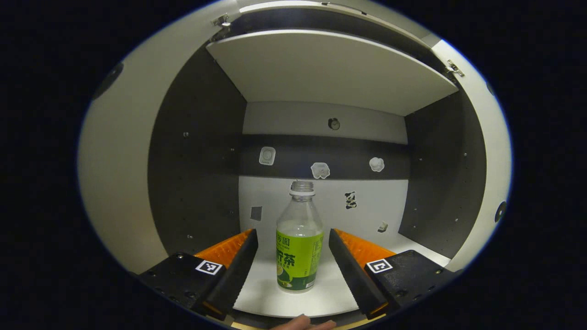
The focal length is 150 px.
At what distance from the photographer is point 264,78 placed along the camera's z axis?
9.77 inches

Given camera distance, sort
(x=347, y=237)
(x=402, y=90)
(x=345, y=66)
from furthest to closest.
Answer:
(x=402, y=90) > (x=345, y=66) > (x=347, y=237)

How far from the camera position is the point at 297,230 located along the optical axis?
15.5 centimetres

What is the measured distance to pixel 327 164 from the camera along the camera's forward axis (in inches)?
13.27

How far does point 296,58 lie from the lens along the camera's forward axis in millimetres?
186

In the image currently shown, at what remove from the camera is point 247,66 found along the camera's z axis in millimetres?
201

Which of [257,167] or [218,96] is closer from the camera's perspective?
[218,96]

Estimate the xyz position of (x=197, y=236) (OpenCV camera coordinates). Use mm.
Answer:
(-141, 116, 160)

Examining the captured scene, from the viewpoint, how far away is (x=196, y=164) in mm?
176

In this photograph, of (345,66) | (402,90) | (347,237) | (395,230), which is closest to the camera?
(347,237)

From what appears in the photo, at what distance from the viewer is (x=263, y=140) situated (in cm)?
33.6

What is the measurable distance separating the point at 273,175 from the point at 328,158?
0.443 feet

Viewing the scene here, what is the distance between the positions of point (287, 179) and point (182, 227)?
0.802ft

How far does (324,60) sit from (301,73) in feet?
0.195

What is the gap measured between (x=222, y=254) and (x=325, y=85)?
1.195 ft

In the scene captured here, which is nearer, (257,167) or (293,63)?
(293,63)

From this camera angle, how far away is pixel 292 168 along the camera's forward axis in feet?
1.095

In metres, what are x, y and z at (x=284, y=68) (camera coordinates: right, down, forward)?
(-0.017, -0.212, 0.219)

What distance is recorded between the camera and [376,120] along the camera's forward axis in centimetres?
34.9

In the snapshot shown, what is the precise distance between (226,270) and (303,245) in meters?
0.102

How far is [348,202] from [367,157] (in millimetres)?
139

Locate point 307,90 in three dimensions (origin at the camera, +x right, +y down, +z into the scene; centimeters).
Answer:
(3.4, -20.5, 30.2)

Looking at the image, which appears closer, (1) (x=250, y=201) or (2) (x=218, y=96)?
(2) (x=218, y=96)
